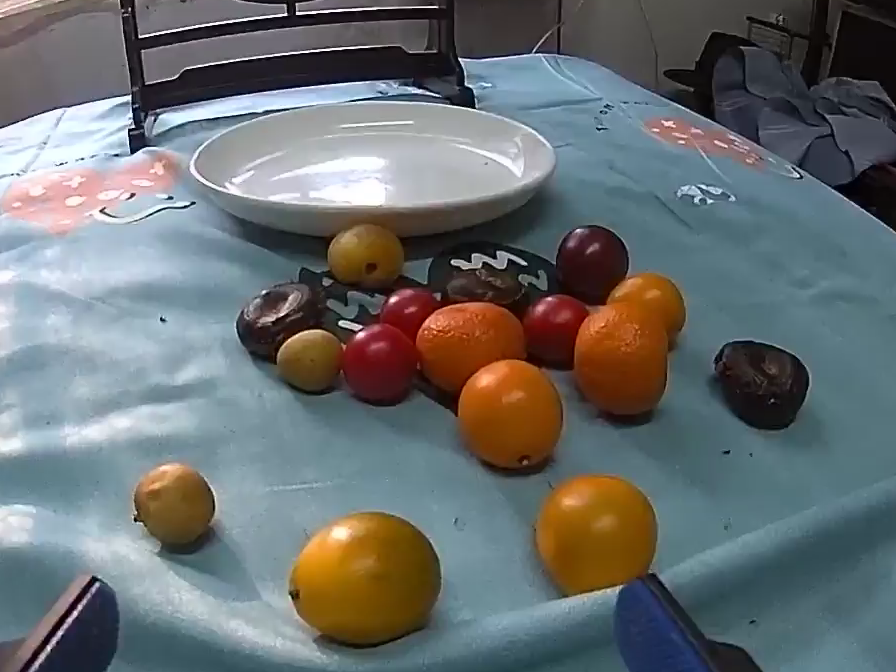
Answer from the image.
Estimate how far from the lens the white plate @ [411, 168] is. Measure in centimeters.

Estimated at 44.0 centimeters.

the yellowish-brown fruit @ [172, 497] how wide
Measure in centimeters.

Just about 2.8 centimeters.

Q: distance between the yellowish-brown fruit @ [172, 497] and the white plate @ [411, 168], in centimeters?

Estimated: 33.8 centimeters.

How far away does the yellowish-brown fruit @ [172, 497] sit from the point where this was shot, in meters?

Somewhere near 0.191 meters.

